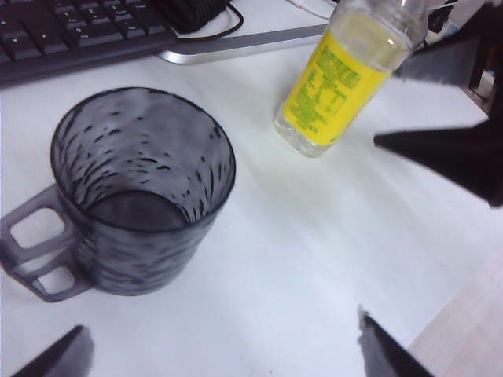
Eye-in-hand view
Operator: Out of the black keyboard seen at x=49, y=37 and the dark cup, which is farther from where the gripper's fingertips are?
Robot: black keyboard
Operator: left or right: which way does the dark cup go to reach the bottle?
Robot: right
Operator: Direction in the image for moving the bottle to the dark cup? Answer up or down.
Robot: down
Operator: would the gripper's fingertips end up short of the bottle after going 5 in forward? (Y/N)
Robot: Y
